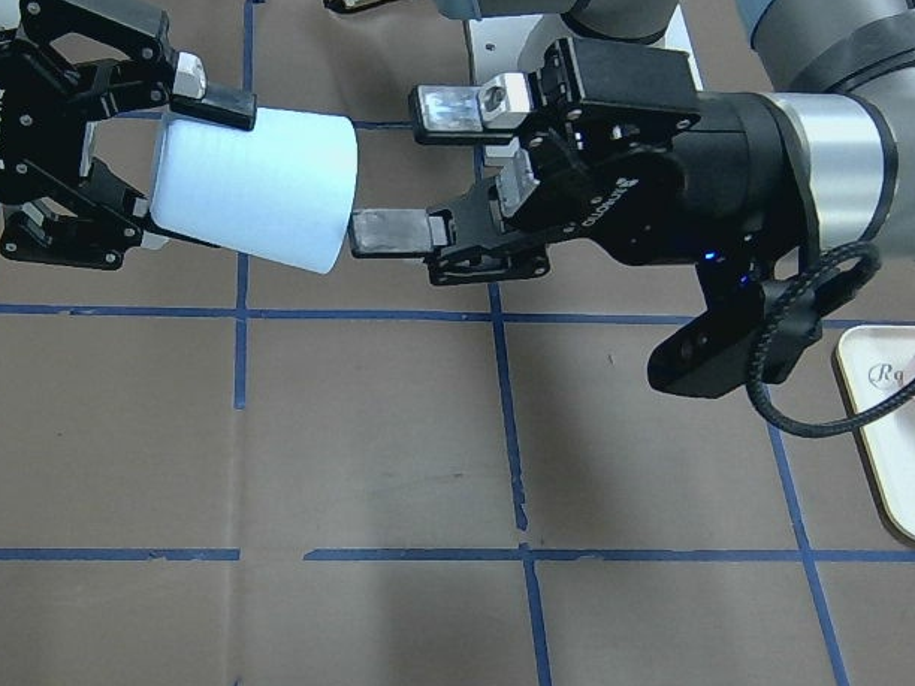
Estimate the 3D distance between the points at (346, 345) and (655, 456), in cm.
29.1
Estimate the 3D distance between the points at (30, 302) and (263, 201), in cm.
56.1
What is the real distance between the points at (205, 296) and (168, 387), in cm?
10.4
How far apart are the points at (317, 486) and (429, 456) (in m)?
0.102
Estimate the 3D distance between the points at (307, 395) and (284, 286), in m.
0.120
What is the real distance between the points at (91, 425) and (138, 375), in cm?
6.4
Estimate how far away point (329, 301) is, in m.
0.984
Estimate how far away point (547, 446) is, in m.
0.915
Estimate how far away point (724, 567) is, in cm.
86.5
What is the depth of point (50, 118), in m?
0.451
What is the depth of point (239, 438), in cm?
90.6
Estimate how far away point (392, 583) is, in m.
0.844
